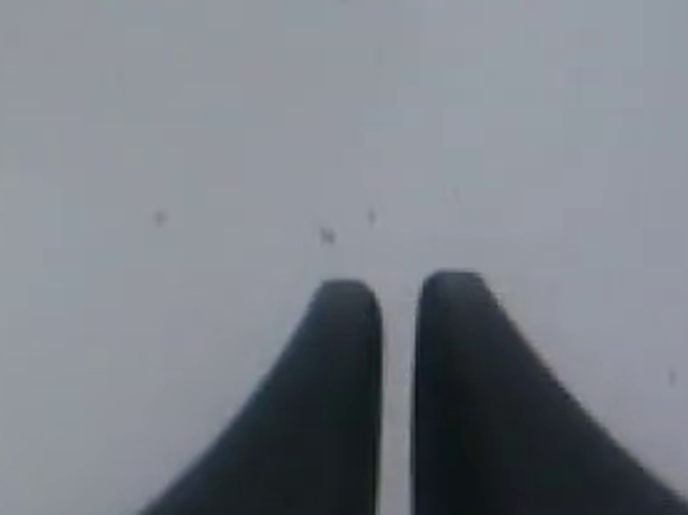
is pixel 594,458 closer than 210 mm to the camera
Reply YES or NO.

YES

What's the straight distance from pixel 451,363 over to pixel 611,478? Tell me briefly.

Around 21 mm.

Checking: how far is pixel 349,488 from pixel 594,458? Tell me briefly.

Approximately 17 mm.

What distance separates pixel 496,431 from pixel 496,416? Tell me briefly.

It comes to 2 mm.

